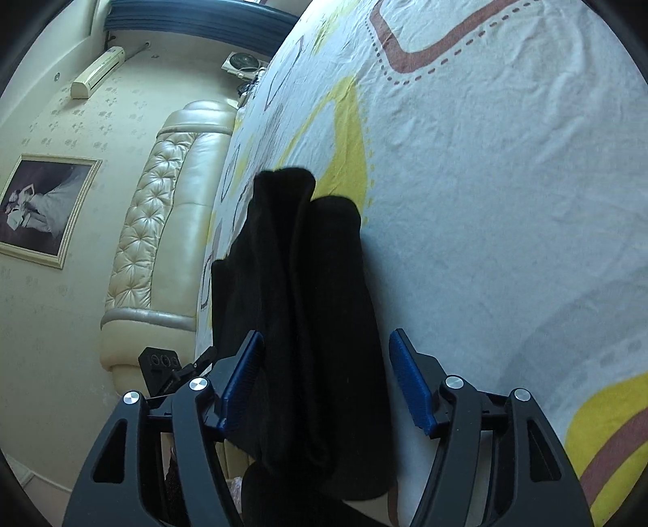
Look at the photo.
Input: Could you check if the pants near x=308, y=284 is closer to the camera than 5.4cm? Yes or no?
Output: no
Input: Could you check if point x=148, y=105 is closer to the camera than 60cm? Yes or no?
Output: no
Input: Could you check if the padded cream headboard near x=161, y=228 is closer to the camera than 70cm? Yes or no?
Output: no
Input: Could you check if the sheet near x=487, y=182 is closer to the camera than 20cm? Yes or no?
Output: yes
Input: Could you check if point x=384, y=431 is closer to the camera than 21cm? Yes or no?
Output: yes
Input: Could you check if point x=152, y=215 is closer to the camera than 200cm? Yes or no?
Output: yes
